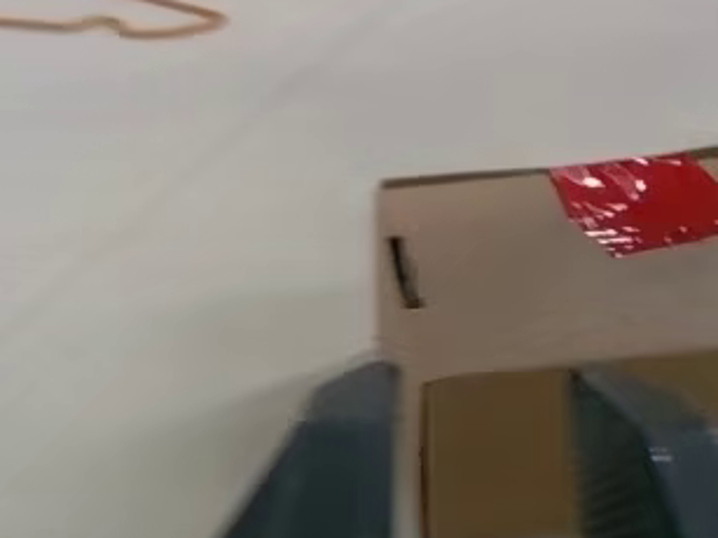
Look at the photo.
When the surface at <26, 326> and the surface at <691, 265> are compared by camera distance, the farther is the surface at <26, 326>.
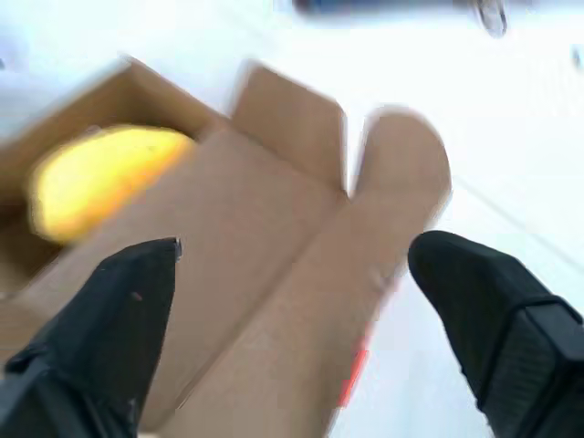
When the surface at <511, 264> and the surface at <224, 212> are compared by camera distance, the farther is the surface at <224, 212>.
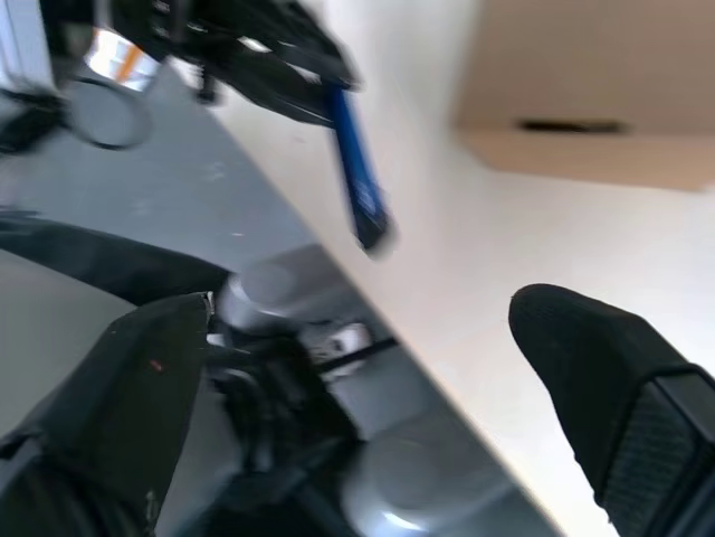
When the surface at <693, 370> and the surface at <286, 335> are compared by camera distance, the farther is the surface at <286, 335>.
